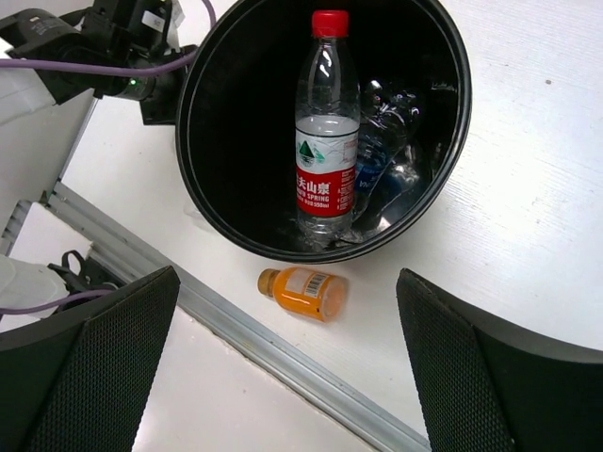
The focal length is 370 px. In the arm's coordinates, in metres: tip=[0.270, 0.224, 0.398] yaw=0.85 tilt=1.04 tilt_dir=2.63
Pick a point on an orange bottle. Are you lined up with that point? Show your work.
Orange bottle: at (306, 292)
Spot straight below the gripper: (392, 273)
Error right in the picture ≈ -0.099 m
Error up in the picture ≈ -0.025 m
Picture right, in the arm's axes = (cos(yaw), sin(yaw)) = (cos(0.85), sin(0.85)) = (0.660, 0.751)
Picture up, in the arm's axes = (-sin(yaw), cos(yaw)) = (-0.751, 0.660)
Move = error right × picture right + error up × picture up = -0.099 × (0.660, 0.751) + (-0.025) × (-0.751, 0.660) = (-0.047, -0.091) m
Goal = tip + move = (0.270, 0.224) + (-0.047, -0.091) = (0.223, 0.133) m
Length of the move = √((-0.047)² + (-0.091)²) = 0.102 m
Lined up (within 0.02 m)? 0.102 ≥ 0.02, so no
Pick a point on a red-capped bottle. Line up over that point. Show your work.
Red-capped bottle: at (327, 107)
Spot straight below the gripper: (392, 273)
Error right in the picture ≈ -0.031 m
Error up in the picture ≈ 0.151 m
Picture right, in the arm's axes = (cos(yaw), sin(yaw)) = (cos(0.85), sin(0.85)) = (0.660, 0.751)
Picture up, in the arm's axes = (-sin(yaw), cos(yaw)) = (-0.751, 0.660)
Move = error right × picture right + error up × picture up = -0.031 × (0.660, 0.751) + 0.151 × (-0.751, 0.660) = (-0.134, 0.076) m
Goal = tip + move = (0.270, 0.224) + (-0.134, 0.076) = (0.136, 0.300) m
Length of the move = √((-0.134)² + 0.076²) = 0.154 m
Already lined up (within 0.02 m)? 0.154 ≥ 0.02, so no
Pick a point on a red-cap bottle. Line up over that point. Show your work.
Red-cap bottle: at (330, 24)
Spot straight below the gripper: (392, 273)
Error right in the picture ≈ -0.018 m
Error up in the picture ≈ 0.207 m
Picture right, in the arm's axes = (cos(yaw), sin(yaw)) = (cos(0.85), sin(0.85)) = (0.660, 0.751)
Picture up, in the arm's axes = (-sin(yaw), cos(yaw)) = (-0.751, 0.660)
Move = error right × picture right + error up × picture up = -0.018 × (0.660, 0.751) + 0.207 × (-0.751, 0.660) = (-0.167, 0.123) m
Goal = tip + move = (0.270, 0.224) + (-0.167, 0.123) = (0.103, 0.347) m
Length of the move = √((-0.167)² + 0.123²) = 0.207 m
Already lined up (within 0.02 m)? 0.207 ≥ 0.02, so no
